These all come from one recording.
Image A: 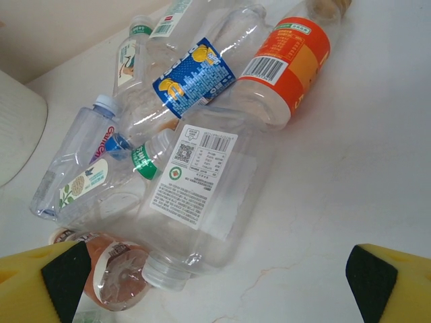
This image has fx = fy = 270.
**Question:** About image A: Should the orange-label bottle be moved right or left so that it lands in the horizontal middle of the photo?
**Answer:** left

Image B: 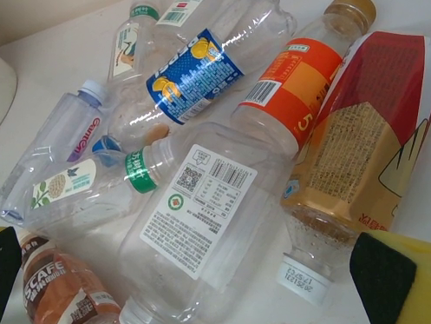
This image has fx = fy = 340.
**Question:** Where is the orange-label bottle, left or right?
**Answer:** right

